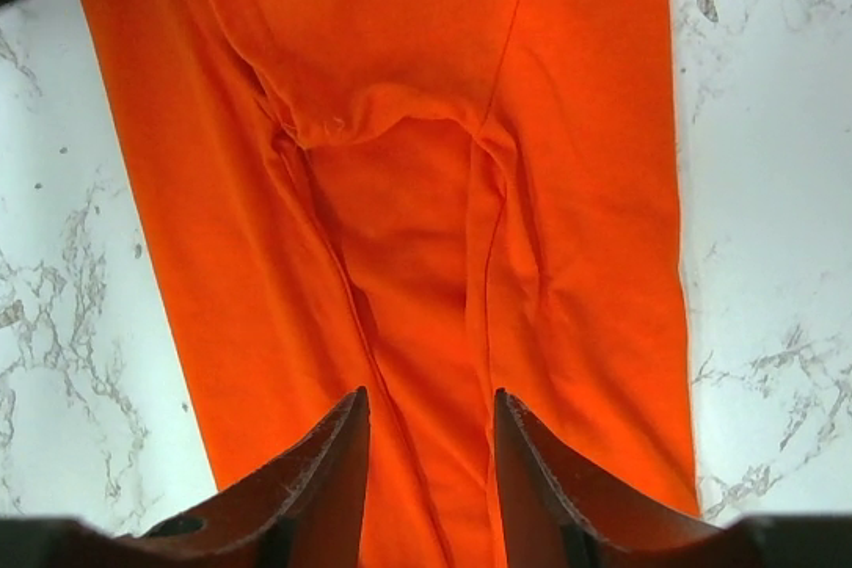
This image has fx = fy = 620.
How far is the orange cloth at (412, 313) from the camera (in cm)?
27.9
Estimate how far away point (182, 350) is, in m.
0.294
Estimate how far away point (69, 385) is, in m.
0.313
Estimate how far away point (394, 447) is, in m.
0.278
